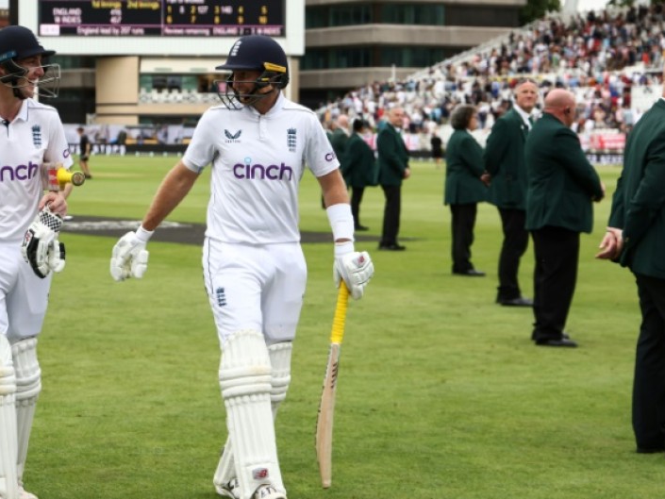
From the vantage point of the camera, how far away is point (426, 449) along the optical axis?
8432 mm

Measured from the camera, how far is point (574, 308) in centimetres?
1544

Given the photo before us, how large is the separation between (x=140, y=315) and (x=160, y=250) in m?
7.18

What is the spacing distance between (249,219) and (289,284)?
0.37m

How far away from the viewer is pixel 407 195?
37.3 m

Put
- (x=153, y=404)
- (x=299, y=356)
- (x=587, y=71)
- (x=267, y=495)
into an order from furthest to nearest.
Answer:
(x=587, y=71), (x=299, y=356), (x=153, y=404), (x=267, y=495)

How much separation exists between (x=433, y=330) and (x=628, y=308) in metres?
2.80

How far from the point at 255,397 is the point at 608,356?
5.99 m

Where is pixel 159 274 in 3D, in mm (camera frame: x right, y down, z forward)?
(-2095, 298, 18217)

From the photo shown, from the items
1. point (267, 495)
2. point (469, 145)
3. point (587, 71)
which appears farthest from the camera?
point (587, 71)

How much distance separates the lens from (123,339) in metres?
12.7

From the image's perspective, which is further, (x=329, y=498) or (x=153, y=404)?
(x=153, y=404)

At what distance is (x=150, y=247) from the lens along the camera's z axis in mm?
21833

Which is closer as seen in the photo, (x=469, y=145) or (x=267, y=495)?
(x=267, y=495)

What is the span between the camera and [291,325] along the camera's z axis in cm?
722

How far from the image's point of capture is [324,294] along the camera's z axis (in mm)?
16298

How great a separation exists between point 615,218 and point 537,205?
4.03 m

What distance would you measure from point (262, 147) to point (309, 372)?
4368mm

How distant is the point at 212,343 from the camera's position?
40.9 feet

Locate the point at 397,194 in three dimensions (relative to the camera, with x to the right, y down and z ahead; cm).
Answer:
(94, -79, 2182)

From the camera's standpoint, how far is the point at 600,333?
534 inches

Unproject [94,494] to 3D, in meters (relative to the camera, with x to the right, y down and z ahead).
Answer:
(-1.15, 1.19, 7.29)

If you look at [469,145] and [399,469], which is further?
[469,145]
